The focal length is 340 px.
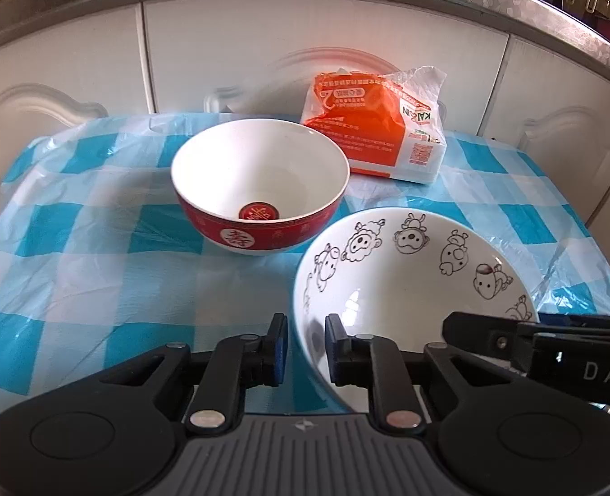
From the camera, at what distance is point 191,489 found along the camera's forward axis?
1.64 inches

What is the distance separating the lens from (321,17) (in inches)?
10.80

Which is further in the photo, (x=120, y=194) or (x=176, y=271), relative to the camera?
(x=120, y=194)

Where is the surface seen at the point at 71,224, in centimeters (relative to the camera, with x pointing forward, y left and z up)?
(22.2, 18.8, 1.7)

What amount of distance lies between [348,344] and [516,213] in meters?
0.282

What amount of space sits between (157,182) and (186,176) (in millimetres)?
79

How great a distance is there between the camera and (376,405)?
6.5 centimetres

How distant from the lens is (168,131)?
315mm

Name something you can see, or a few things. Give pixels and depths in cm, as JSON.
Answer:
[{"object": "red bowl", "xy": [260, 185], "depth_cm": 25.4}, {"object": "orange tissue pack", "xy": [375, 122], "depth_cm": 25.6}, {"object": "checked tablecloth", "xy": [100, 244], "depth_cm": 21.5}, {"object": "cartoon bowl", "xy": [416, 280], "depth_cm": 19.3}, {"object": "white cabinet doors", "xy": [235, 45], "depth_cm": 29.1}]

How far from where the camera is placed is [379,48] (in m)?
0.303

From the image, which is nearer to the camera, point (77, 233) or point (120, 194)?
point (77, 233)

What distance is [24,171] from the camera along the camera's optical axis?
253mm

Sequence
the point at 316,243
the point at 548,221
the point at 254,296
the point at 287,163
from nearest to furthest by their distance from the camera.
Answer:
1. the point at 316,243
2. the point at 254,296
3. the point at 287,163
4. the point at 548,221

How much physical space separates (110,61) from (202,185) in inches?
8.54

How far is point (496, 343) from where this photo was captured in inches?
4.64

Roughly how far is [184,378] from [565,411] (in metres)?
0.099

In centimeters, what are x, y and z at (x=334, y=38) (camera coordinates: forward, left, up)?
(29.3, -2.9, 21.3)

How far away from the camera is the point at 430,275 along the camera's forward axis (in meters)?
0.191
